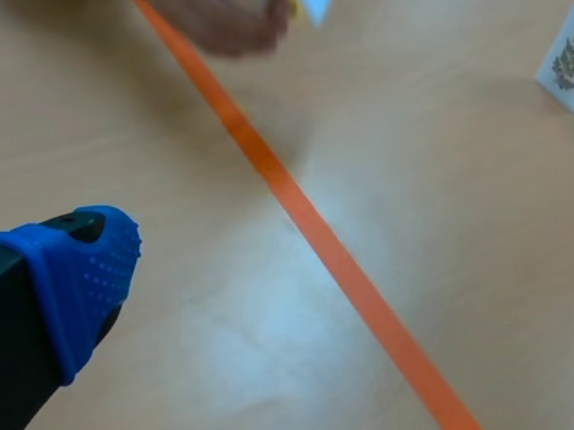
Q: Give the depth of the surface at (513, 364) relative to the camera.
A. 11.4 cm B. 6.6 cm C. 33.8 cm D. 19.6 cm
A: C. 33.8 cm
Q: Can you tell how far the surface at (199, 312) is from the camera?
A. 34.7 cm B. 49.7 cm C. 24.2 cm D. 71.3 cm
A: A. 34.7 cm
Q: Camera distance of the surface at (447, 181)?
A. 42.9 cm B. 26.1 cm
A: A. 42.9 cm
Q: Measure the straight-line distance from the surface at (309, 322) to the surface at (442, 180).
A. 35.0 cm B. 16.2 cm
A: B. 16.2 cm
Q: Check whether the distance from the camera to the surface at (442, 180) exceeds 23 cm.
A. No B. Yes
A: B. Yes
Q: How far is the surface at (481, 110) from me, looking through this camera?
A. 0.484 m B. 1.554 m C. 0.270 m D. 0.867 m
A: A. 0.484 m
